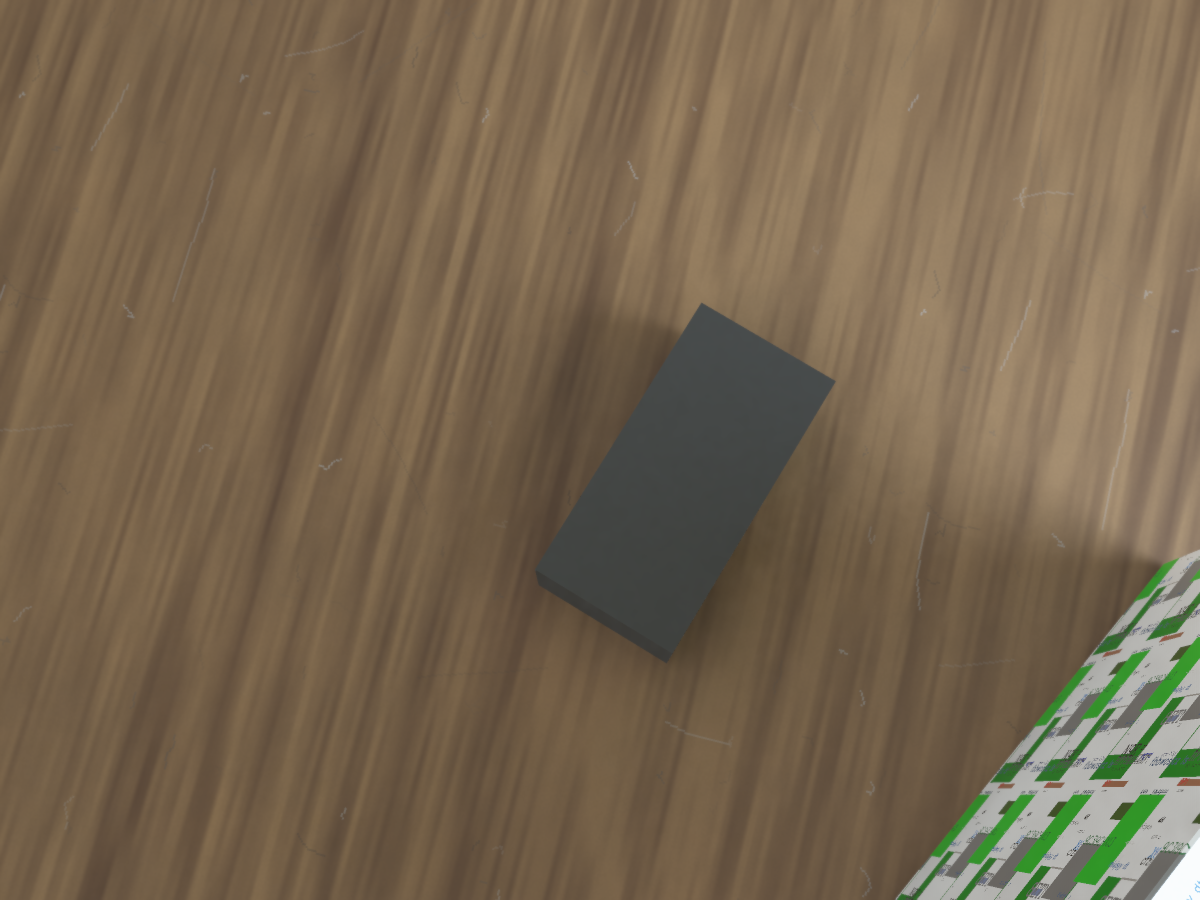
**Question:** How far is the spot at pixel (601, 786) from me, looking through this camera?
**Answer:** Around 531 millimetres

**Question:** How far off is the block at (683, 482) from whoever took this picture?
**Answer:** Around 512 millimetres

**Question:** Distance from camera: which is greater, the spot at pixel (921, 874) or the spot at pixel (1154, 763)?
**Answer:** The spot at pixel (921, 874)

